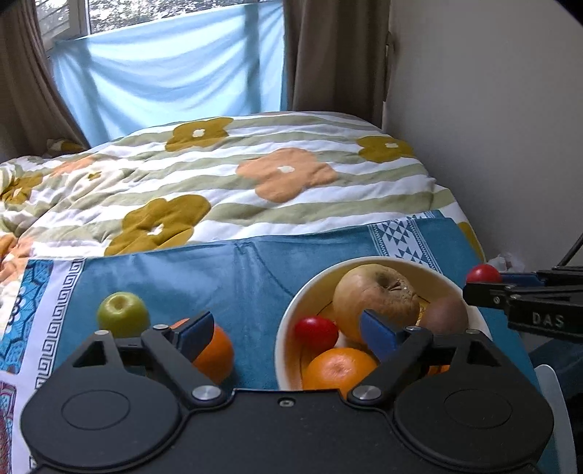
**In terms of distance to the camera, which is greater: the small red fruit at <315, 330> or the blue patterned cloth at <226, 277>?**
the blue patterned cloth

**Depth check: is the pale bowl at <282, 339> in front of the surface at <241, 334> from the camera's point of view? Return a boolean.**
true

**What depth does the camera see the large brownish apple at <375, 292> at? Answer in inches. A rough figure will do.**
about 8 inches

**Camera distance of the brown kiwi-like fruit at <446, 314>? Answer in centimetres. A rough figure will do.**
about 21 centimetres

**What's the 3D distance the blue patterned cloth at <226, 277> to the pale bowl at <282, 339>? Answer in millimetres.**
about 113 millimetres

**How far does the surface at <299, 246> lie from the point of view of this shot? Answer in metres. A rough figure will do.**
about 0.32 metres

